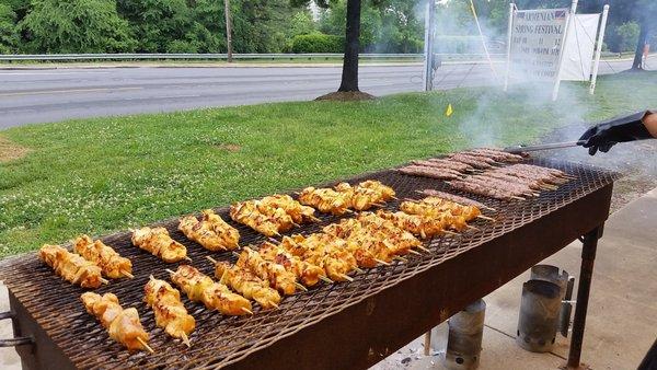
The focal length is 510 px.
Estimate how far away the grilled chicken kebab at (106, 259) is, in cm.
241.2
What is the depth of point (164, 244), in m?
2.627
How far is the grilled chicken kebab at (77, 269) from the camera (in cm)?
231.4
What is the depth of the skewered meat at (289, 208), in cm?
320.1
